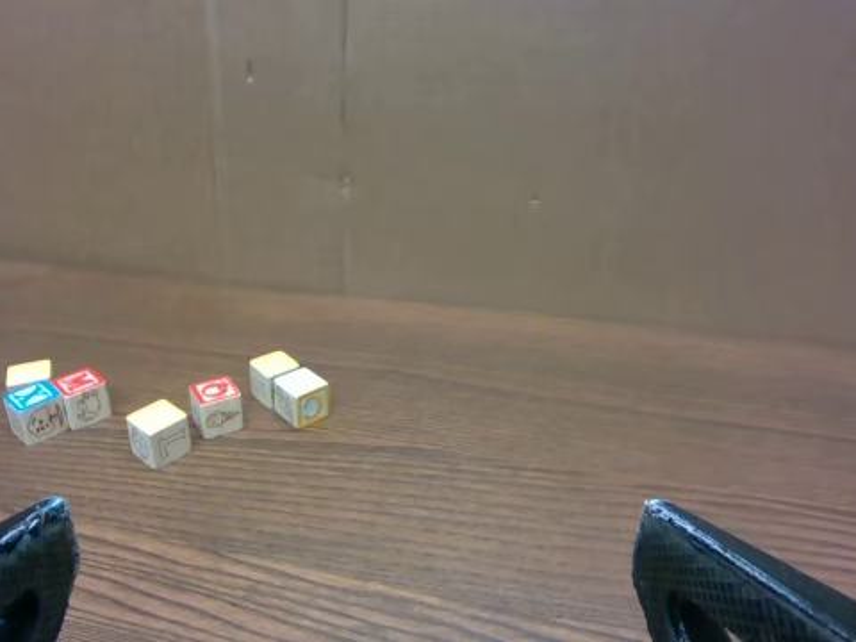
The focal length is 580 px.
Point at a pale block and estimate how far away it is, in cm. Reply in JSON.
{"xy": [156, 421], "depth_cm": 38.6}
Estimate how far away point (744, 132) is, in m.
0.505
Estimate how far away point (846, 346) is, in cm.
55.3
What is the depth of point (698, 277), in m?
0.562
